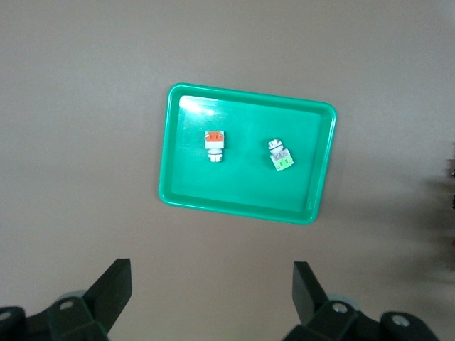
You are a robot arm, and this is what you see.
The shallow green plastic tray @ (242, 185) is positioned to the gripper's right.
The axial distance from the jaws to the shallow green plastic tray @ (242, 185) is 435 millimetres.
